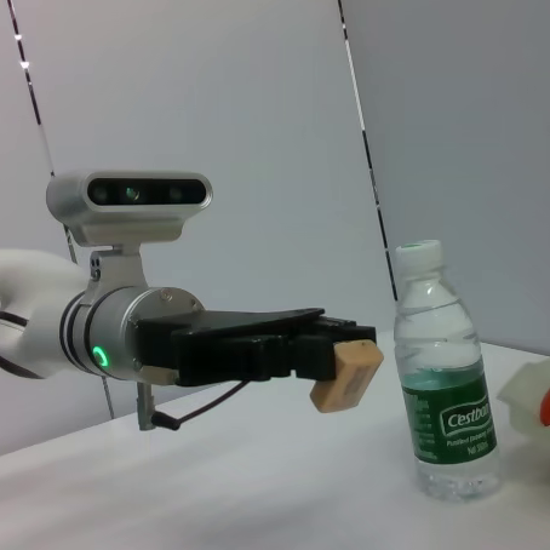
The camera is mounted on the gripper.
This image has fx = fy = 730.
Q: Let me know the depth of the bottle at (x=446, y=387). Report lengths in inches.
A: about 19.5 inches
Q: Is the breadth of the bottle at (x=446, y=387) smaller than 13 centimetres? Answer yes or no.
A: yes
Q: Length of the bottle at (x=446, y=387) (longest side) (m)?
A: about 0.180 metres
